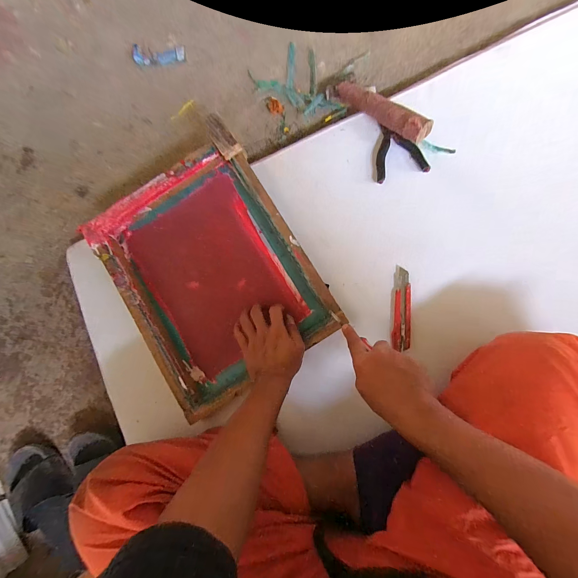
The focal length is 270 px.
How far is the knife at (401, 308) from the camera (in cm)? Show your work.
Edges: (400, 267), (400, 351)
Physical size parallel to the image plane ≈ 16.3 cm
Apparent size = 351 - 267 = 84 px
Distance from the camera = focal length * physical size / apparent size = 270 * 16.3 / 84 = 52.4 cm
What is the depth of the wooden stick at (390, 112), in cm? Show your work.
Edges: (335, 87), (428, 134)
Physical size parallel to the image plane ≈ 20.6 cm
Apparent size = sqrt((428 - 335)^2 + (134 - 87)^2) = 104 px
Distance from the camera = focal length * physical size / apparent size = 270 * 20.6 / 104 = 53.5 cm
